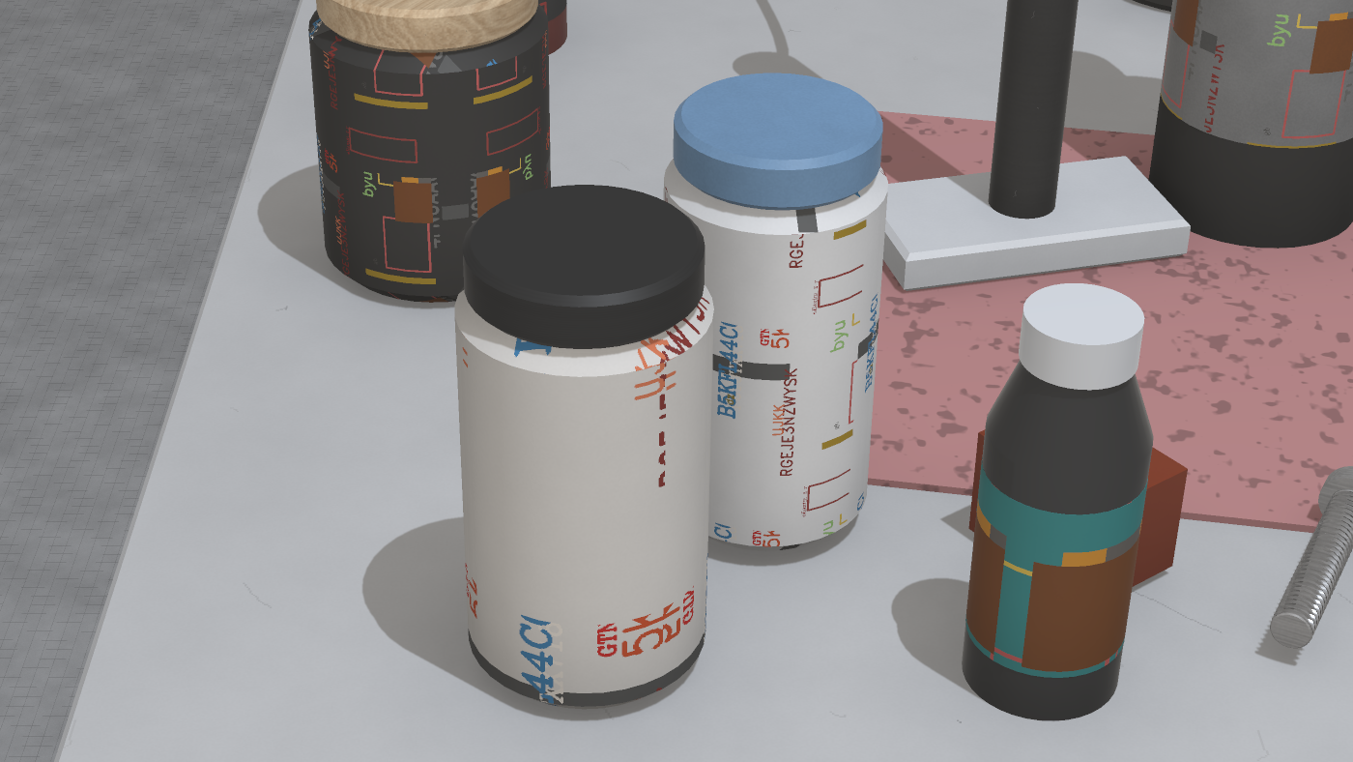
> Range to the bottle at (1059, 509)? Roughly is fine. Write numbers in words.
Five hundred ninety-nine millimetres.
> Give me the depth of point (655, 218). Roughly is fine. Write numbers in words.
Five hundred ninety-nine millimetres.
> Which one is more in the foreground, point (1302, 194) or point (267, 691)?
Point (267, 691).
> I want to know how far the bolt at (1318, 564) is from the camera. Roughly is fine. Write numbers in words.
Six hundred sixty-eight millimetres.
> i need the depth for the jar at (585, 443)
Roughly is fine. Write numbers in words.
Five hundred eighty-four millimetres.
> How far is the jar at (585, 443) located from the bottle at (1059, 509)? Roughly is fine. Write numbers in words.
One hundred twenty-one millimetres.
